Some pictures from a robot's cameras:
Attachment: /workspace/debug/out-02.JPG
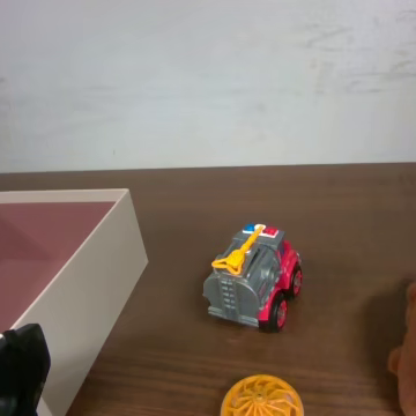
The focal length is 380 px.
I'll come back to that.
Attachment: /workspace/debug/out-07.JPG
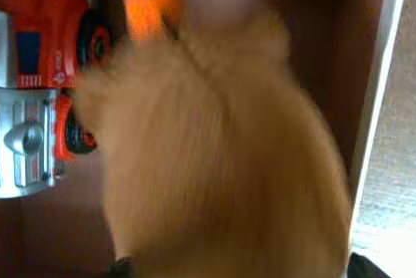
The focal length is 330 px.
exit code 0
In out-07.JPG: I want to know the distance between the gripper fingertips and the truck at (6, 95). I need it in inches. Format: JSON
{"value_in": 4.5}
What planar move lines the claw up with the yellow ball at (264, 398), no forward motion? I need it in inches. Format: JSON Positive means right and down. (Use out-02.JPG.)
{"right_in": 0.9, "down_in": 5.5}
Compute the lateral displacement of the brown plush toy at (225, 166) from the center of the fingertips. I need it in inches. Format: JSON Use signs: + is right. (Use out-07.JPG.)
{"right_in": -0.1}
